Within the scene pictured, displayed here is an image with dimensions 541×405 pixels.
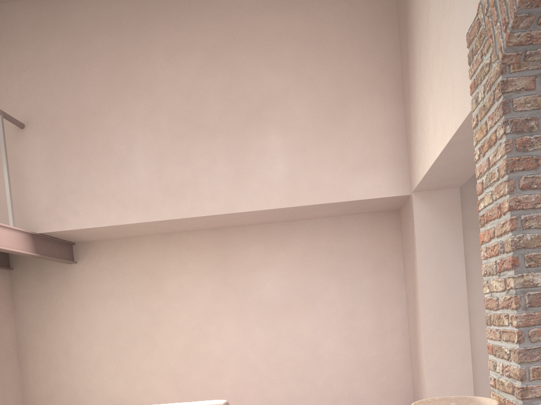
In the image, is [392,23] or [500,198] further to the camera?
[392,23]

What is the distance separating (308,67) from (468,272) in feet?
7.20

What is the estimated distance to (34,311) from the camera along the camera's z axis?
5.41 meters

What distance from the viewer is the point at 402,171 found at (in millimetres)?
4607

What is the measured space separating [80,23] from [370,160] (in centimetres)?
279

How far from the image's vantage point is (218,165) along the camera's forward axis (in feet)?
15.7

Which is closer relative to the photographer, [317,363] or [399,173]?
[399,173]

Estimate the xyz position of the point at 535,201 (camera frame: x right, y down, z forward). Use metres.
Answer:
(1.07, 0.00, 2.17)

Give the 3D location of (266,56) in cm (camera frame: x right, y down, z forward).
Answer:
(-3, -119, 493)

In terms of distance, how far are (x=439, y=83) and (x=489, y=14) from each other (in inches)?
39.1

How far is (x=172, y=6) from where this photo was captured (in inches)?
201

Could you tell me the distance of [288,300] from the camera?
5.16m

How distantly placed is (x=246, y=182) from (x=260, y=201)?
0.21m

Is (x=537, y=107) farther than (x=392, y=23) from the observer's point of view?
No

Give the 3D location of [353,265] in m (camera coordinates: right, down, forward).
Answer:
(0.81, 0.61, 5.16)

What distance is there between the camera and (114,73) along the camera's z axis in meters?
5.05

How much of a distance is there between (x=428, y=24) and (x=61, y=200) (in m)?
3.28

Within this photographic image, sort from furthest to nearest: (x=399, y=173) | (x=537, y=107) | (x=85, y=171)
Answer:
(x=85, y=171) → (x=399, y=173) → (x=537, y=107)

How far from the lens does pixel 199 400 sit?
5.05 metres

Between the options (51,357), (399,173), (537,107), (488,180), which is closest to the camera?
(537,107)

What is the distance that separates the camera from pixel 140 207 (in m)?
4.79

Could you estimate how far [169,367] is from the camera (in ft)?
16.9

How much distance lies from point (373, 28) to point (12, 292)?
4.28 m
